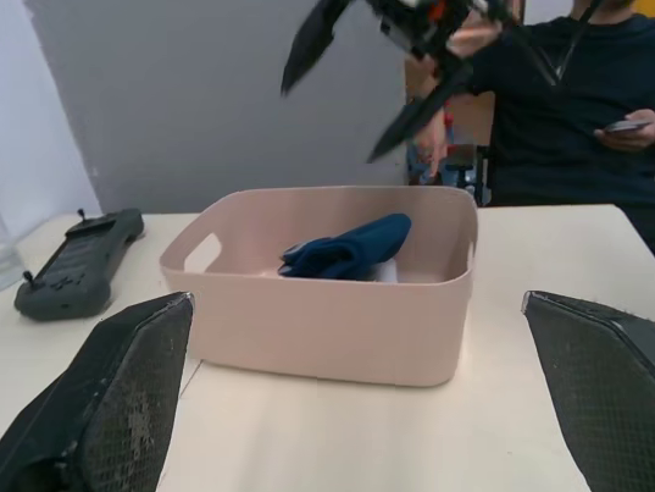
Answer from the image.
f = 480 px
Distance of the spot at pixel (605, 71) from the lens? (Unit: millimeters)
It's about 943 millimeters away.
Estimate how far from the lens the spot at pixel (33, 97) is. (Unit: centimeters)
It's 72.5 centimeters away.
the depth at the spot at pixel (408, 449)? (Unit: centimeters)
It's roughly 30.1 centimeters from the lens.
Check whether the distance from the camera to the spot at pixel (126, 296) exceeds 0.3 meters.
Yes.
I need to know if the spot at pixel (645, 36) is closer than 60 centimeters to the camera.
No.
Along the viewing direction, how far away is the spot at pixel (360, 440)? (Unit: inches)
I'd say 12.3 inches.
